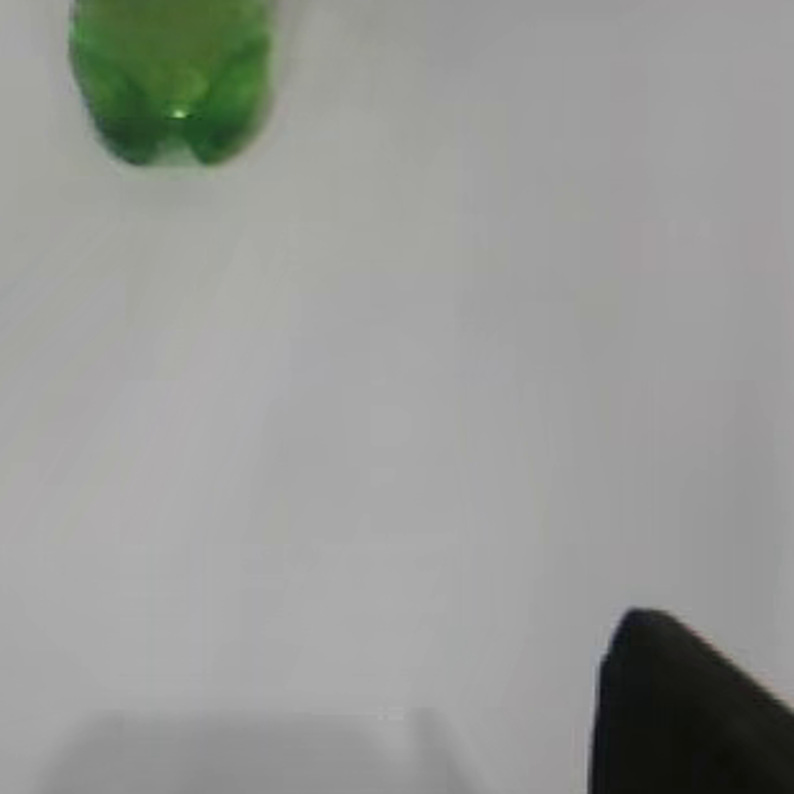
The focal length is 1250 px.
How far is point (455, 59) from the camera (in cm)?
40.0
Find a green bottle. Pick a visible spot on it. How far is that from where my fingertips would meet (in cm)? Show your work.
Where the fingertips would meet: pixel (277, 719), depth ≈ 12.1 cm
Green bottle: pixel (172, 24), depth ≈ 34.8 cm
Forward = object depth - fingertip depth = 34.8 - 12.1 = 22.7 cm
Right of the fingertips ≈ -3.1 cm
Down from the fingertips ≈ -14.5 cm
Straight-line distance = sqrt(forward^2 + right^2 + down^2) = sqrt(22.7^2 + (-3.1)^2 + (-14.5)^2) = 27.1 cm
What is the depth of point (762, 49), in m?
0.403
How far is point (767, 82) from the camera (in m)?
0.395
